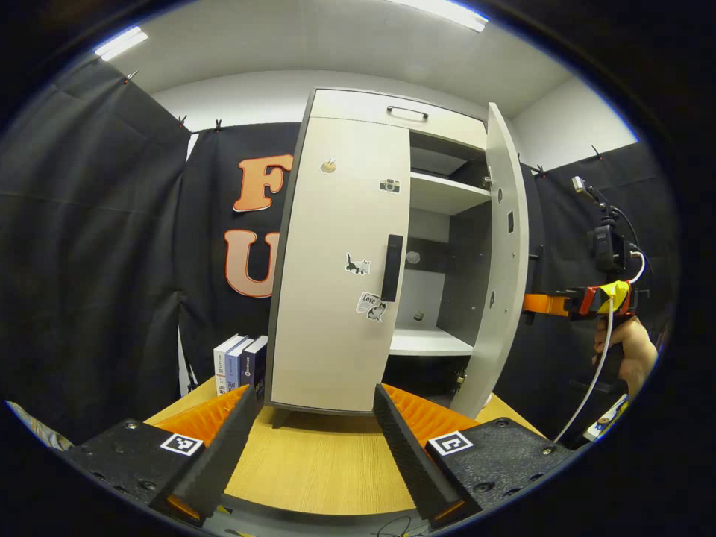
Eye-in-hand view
Need the farther of point <407, 271> and the handle near <406, 112> from the camera.
Answer: point <407, 271>
How far is it from the handle near <406, 112> over to point <302, 268>?
Answer: about 56.7 cm
what's the real distance point <316, 147> to point <300, 137>
Answer: about 5.4 cm
